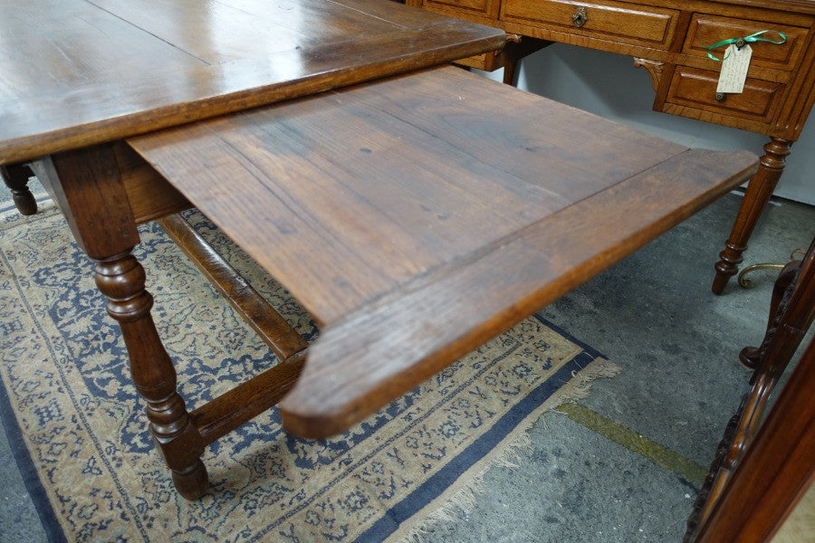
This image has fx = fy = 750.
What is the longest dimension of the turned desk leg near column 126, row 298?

Roughly 2.0 ft at its longest.

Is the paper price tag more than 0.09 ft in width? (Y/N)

Y

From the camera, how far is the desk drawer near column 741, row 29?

5.4 ft, roughly.

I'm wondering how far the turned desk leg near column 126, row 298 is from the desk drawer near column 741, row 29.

Best guess: 4.5 ft.

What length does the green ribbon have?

About 0.6 ft.

